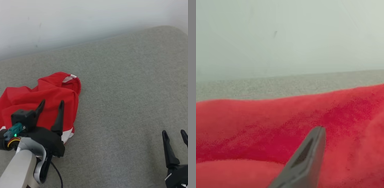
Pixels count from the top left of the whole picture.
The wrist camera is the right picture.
Pixel (350, 35) lies at roughly 51 cm from the camera.
Pixel (223, 26) lies at roughly 46 cm from the camera.
Pixel (351, 53) lies at roughly 53 cm from the camera.
Pixel (369, 25) lies at roughly 51 cm from the camera.
Pixel (199, 5) lies at roughly 44 cm from the camera.
Pixel (343, 45) lies at roughly 52 cm from the camera.
